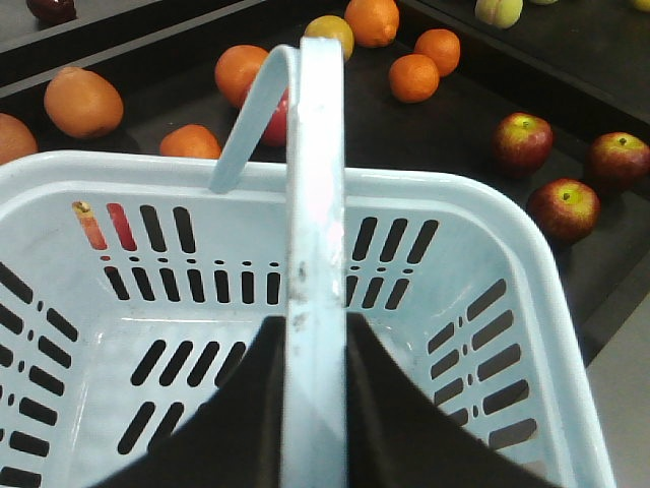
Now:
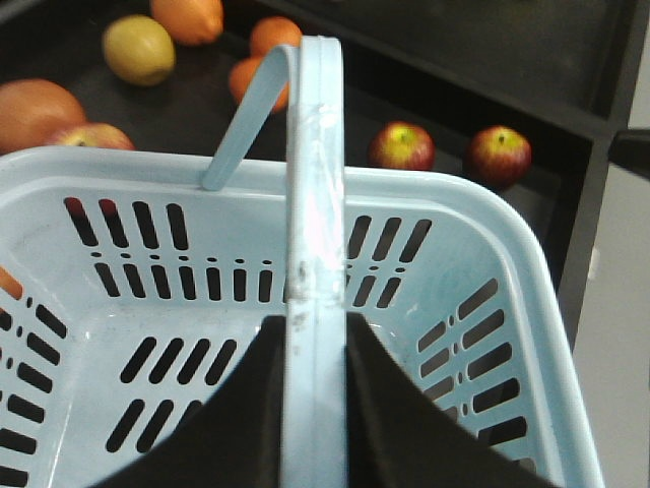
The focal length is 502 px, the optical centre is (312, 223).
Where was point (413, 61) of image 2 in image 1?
[557, 74]
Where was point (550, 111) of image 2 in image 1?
out of view
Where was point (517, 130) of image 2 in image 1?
[649, 147]
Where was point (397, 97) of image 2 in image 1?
[537, 106]
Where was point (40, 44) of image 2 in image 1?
[261, 31]
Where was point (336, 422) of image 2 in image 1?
moved
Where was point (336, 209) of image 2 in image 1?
moved
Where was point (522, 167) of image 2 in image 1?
[639, 169]
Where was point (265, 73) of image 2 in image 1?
moved
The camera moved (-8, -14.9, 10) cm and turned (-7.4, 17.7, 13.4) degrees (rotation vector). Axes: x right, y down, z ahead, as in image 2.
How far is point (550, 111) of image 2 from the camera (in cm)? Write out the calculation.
In image 1: out of view, so can't triangulate
Depth ≈ 62.4 cm
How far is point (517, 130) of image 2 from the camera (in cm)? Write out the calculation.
In image 1: (649, 147)
Lens distortion: small
With the camera's turn undone = (649, 147) rotated by (7.4, -17.7, -13.4) degrees = (436, 42)
Parallax in y = 42 - 130 = -88 px
Pixels from centre = 42 - 223 = -181 px
Depth = (focal length * move down - pixels from centre * move ahead) / parallax = (502 * (-14.9) - (-181) * 10) / (-88) = (-7479.8 - (-1810)) / (-88) = -5669.8 / (-88) = 64.4 cm
